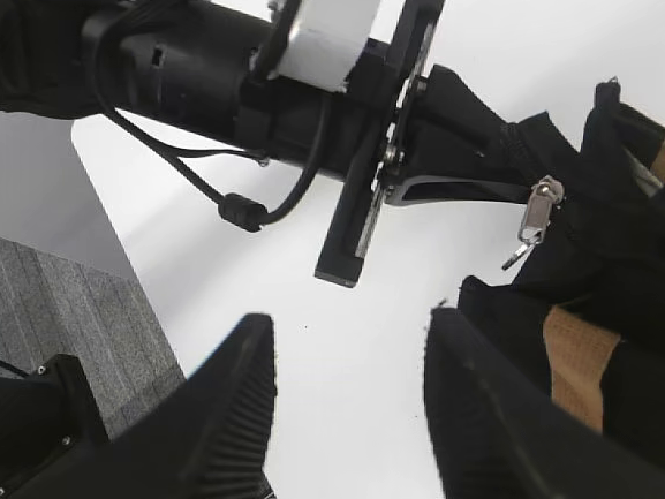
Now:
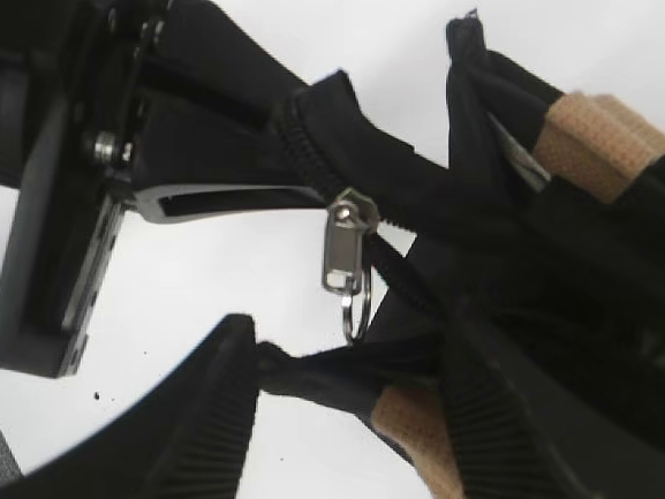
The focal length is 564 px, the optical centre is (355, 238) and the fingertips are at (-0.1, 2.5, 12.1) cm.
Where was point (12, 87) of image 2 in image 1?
[354, 116]
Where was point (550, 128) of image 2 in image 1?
out of view
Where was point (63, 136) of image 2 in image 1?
[375, 145]
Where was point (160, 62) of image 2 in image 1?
[425, 106]
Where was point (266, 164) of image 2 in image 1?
[489, 164]
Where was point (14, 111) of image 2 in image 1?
[352, 130]
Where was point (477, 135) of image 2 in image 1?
[612, 155]
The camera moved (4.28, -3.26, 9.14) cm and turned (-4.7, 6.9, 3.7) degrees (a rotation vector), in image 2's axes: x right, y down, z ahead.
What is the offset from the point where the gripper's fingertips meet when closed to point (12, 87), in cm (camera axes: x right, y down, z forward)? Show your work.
Match in image 1: (354, 116)
Lens distortion: small
With the camera's turn undone = (354, 116) rotated by (4.7, -6.9, -3.7) degrees = (275, 68)
Parallax in x = 275 - 12 = 263 px
Pixels from centre = 275 - 355 = -80 px
Depth = (focal length * move right - pixels from centre * move ahead) / parallax = (564 * 4.28 - (-80) * 9.14) / 263 = (2413.92 - (-731.2)) / 263 = 3145.12 / 263 = 12.0 cm
Right of the camera = (x - centre x) * depth / focal length = (12 - 355) * 12.0 / 564 = -7.3 cm
Down from the camera = (y - centre y) * depth / focal length = (87 - 238) * 12.0 / 564 = -3.2 cm
Offset = (right, down, depth) - fingertips = (-7.3, -3.2, 12.0) - (-0.1, 2.5, 12.1) = (-7.2, -5.7, -0.1) cm
Would closing now pinch that exact spot? no
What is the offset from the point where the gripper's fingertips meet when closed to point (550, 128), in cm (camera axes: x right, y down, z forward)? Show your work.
Match in image 1: out of view, so can't triangulate
Depth ~ 14.5 cm
Right of the camera = (x - centre x) * depth / focal length = (550 - 355) * 14.5 / 564 = 5.0 cm
Down from the camera = (y - centre y) * depth / focal length = (128 - 238) * 14.5 / 564 = -2.8 cm
Offset = (right, down, depth) - fingertips = (5.0, -2.8, 14.5) - (-0.1, 2.5, 12.1) = (5.1, -5.3, 2.4) cm
Would closing now pinch that exact spot? no
